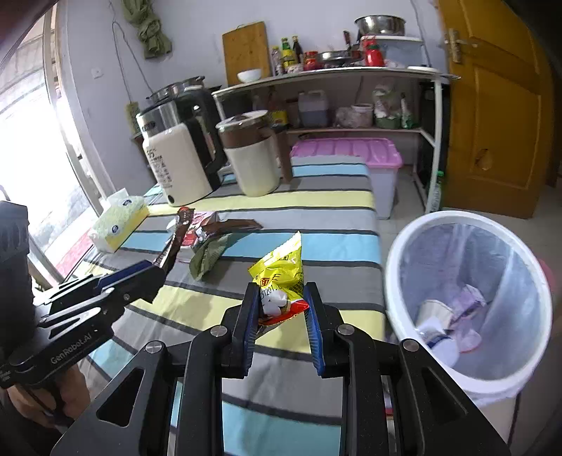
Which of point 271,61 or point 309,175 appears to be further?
point 271,61

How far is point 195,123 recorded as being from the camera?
1.169ft

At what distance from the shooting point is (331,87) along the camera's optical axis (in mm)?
1028

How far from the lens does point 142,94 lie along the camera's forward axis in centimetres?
109.5

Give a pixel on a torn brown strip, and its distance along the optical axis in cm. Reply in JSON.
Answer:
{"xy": [239, 224], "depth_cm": 28.2}

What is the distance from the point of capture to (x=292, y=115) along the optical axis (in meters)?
1.145

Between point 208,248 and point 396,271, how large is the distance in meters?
0.217

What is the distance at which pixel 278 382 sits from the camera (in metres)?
0.144

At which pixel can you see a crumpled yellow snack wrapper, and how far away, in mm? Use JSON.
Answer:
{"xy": [281, 274], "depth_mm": 119}

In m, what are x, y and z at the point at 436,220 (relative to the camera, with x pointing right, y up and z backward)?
(0.211, 0.020, -0.233)

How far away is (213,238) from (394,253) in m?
0.214

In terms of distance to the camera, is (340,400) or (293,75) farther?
(293,75)

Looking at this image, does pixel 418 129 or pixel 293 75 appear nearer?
pixel 293 75

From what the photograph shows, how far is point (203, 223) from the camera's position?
0.275m

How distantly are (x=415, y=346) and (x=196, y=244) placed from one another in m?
0.246

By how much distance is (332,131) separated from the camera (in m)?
1.059

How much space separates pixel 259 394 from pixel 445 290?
32.5 centimetres

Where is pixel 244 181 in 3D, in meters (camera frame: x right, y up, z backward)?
(-0.058, 0.093, -0.359)

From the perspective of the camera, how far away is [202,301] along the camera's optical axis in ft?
0.733

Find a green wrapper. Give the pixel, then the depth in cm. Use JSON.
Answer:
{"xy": [207, 255], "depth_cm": 25.5}
